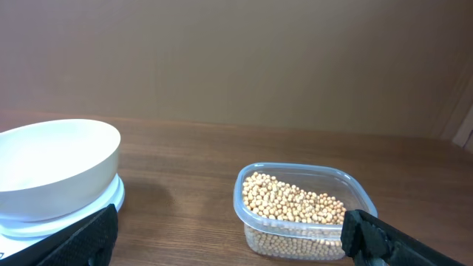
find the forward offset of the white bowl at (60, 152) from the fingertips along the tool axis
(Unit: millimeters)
The white bowl at (60, 152) is 242 mm ahead.
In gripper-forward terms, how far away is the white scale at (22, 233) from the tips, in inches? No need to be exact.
It's 5 in.
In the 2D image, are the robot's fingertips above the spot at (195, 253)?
Yes.
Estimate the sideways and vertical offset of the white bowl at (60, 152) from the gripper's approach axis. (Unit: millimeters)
In the tool frame, pointing the fingers straight at the white bowl at (60, 152) calls for a shift of 266 mm left and 106 mm down.
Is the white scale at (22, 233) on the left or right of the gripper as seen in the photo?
Hmm, left.
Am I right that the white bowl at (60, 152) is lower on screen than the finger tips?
No.
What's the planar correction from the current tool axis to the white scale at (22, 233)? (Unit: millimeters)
It's 231 mm left and 137 mm down in the gripper's frame.
